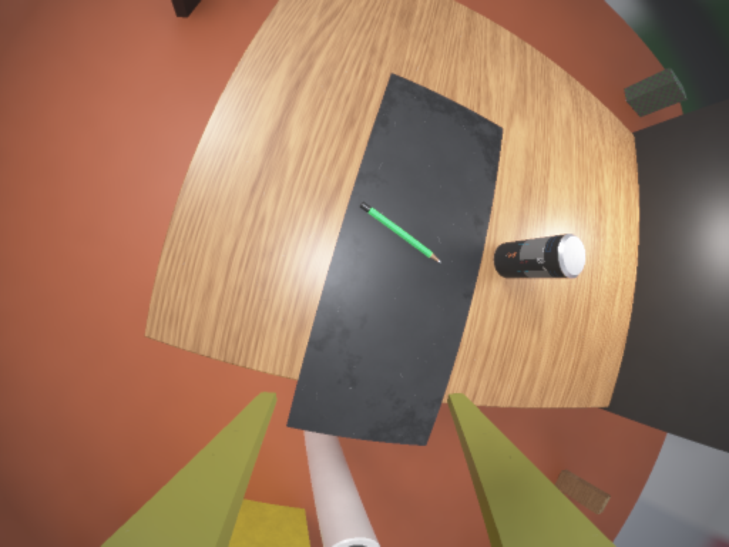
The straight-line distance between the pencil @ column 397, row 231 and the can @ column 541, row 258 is 180 millimetres.
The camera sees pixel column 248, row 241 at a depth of 345 millimetres.
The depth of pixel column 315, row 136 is 364 millimetres.
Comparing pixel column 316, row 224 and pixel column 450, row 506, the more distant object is pixel column 450, row 506.
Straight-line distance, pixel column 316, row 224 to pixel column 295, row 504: 1421 millimetres.
